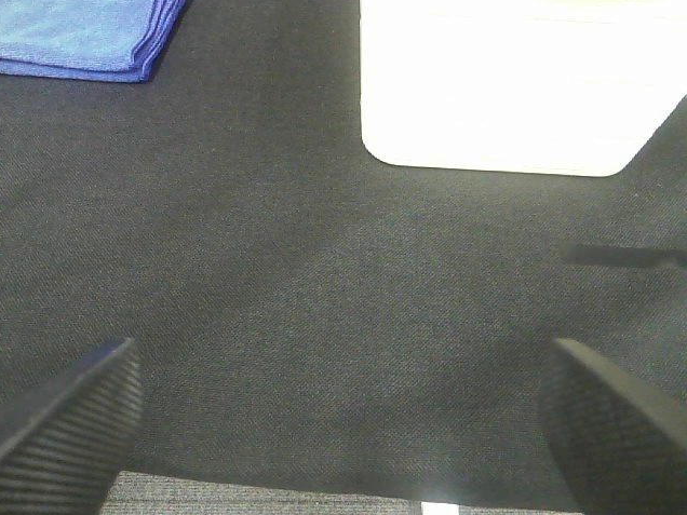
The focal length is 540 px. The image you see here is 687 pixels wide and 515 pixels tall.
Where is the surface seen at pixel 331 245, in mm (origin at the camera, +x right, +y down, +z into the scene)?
(-9, -8, 373)

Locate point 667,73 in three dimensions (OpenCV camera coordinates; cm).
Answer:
(18.9, -10.8, 31.6)

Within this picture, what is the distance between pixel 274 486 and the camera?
11.69 inches

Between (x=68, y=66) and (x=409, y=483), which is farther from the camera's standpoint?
(x=68, y=66)

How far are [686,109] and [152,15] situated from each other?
47.0 centimetres

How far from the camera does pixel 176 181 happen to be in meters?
0.401

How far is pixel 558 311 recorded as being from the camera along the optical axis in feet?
1.148

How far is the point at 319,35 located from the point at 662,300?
14.13 inches

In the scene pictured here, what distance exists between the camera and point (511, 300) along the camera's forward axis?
354mm

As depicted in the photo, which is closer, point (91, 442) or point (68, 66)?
point (91, 442)

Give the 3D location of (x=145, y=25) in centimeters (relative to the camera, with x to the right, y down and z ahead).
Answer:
(-17.5, -20.5, 47.4)

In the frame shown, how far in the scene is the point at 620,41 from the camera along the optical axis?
30.0 centimetres

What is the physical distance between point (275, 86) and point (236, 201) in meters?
0.127

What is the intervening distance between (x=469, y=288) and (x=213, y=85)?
27.6cm

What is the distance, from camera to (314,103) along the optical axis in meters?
0.450

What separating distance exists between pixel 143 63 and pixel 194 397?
0.970 ft

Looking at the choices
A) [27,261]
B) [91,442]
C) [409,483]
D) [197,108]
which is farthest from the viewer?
[197,108]

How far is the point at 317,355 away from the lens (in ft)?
1.087

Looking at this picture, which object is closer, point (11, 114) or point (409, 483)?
point (409, 483)

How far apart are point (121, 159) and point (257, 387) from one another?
0.212 meters

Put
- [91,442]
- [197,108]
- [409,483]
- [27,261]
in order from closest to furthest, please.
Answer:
[91,442], [409,483], [27,261], [197,108]

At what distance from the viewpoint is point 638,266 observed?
36.9 centimetres

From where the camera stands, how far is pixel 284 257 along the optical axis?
1.206 feet
